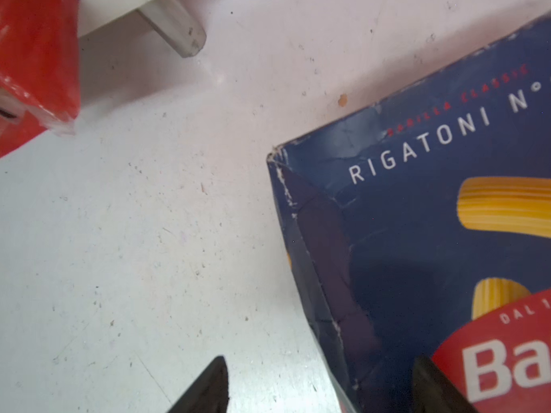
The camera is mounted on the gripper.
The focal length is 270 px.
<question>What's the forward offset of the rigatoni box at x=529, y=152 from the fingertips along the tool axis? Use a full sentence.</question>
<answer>The axial distance from the jaws to the rigatoni box at x=529, y=152 is 2.9 centimetres.</answer>
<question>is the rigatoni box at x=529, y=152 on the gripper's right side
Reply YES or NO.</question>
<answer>YES</answer>
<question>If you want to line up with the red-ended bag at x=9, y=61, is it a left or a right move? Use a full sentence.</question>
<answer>The lateral correction needed for the red-ended bag at x=9, y=61 is to the left.</answer>
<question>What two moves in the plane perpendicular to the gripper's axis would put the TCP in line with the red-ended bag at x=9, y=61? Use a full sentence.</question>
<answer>Aligning the claw with the red-ended bag at x=9, y=61 in the tool frame takes 12.2 centimetres left and 9.2 centimetres up.</answer>
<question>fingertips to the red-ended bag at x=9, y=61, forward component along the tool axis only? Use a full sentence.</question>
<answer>To be level with the red-ended bag at x=9, y=61, the gripper must still advance 6.3 centimetres.</answer>
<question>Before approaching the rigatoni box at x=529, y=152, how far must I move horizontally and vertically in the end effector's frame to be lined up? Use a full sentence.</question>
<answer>In the tool frame, pointing the fingers straight at the rigatoni box at x=529, y=152 calls for a shift of 7.5 centimetres right and 6.4 centimetres up.</answer>
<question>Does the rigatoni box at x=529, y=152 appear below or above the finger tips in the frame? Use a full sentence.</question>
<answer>In the frame, the rigatoni box at x=529, y=152 is above the finger tips.</answer>
